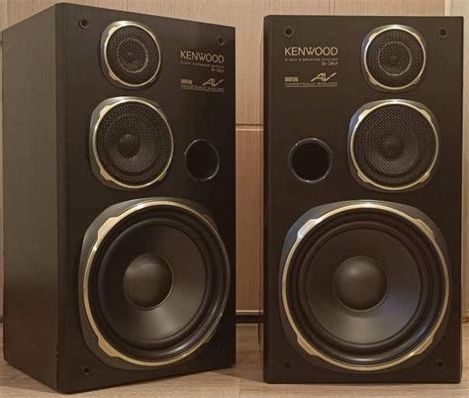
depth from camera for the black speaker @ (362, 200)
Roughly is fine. Somewhere near 1.7 m.
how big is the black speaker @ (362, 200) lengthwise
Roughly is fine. That's around 0.5 m.
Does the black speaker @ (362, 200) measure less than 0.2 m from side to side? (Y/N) N
